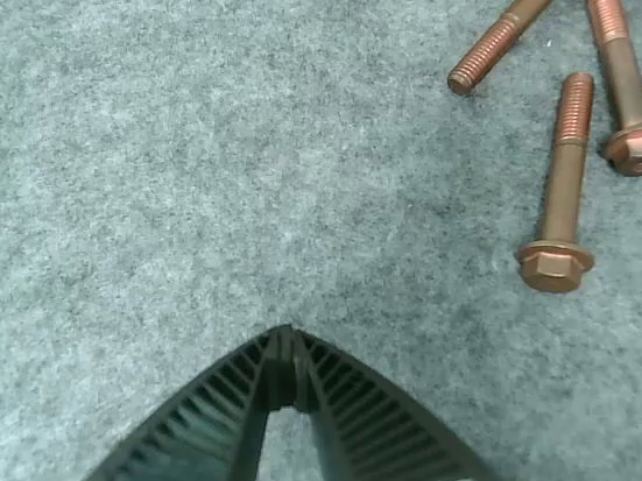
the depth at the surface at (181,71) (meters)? 0.189 m.
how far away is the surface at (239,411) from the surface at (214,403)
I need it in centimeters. About 0.7 cm.
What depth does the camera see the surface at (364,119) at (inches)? 7.1 in from the camera.
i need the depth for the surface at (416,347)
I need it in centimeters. Depth: 15.6 cm.
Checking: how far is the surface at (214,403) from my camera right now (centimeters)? Roughly 10.1 cm from the viewpoint.
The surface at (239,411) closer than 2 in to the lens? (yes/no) No
